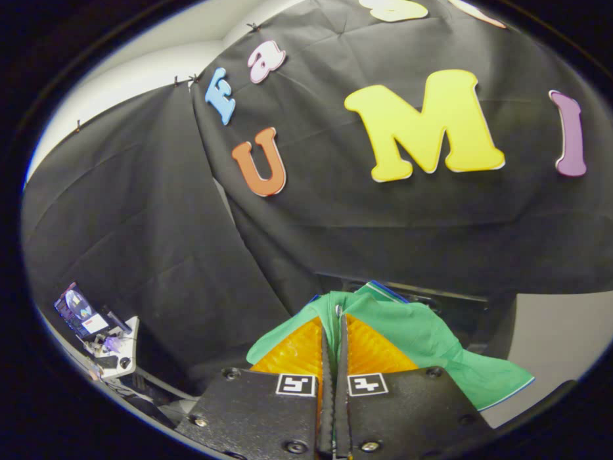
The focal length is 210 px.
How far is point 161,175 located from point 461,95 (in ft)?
4.522

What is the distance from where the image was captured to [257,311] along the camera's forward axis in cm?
119.4

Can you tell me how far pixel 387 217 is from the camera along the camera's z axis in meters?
0.625

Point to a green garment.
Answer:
(429,338)

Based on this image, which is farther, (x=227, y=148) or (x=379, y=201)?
(x=227, y=148)

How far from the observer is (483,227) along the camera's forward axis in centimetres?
43.9

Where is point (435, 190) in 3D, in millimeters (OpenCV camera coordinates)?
(339, -125, 481)

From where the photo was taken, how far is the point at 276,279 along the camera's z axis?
48.89 inches

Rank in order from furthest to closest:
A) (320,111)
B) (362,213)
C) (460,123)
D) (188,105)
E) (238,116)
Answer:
1. (188,105)
2. (238,116)
3. (362,213)
4. (320,111)
5. (460,123)

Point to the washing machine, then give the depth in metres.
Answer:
[436, 297], 0.685 metres

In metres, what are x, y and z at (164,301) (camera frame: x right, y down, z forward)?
(-0.890, 0.486, 0.993)

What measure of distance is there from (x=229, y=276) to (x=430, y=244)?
1035 millimetres

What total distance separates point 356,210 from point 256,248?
0.702m

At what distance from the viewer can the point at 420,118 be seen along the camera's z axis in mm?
392

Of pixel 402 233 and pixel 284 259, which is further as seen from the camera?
pixel 284 259

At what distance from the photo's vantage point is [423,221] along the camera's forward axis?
554mm

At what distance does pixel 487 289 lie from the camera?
1.693 feet

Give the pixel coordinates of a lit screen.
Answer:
[83,312]

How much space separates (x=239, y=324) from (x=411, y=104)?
1474mm

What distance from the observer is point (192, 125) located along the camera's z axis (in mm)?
1004
